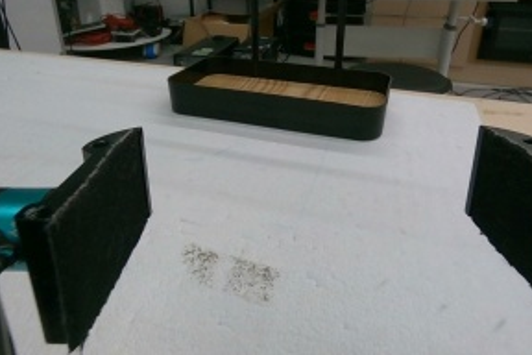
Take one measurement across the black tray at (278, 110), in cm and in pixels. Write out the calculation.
Physical span ≈ 19.0 cm
Edges: (168, 83), (386, 108)
Span in pixels = sqrt((386 - 168)^2 + (108 - 83)^2) = 219 px
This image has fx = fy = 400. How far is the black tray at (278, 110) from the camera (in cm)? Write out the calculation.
Distance from the camera = focal length * physical span / span in pixels = 400 * 19.0 / 219 = 34.7 cm
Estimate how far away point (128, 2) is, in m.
3.197
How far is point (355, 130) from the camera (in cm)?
31.9
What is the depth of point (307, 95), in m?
0.392
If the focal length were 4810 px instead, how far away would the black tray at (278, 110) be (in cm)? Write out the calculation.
Distance from the camera = focal length * physical span / span in pixels = 4810 * 19.0 / 219 = 417.3 cm
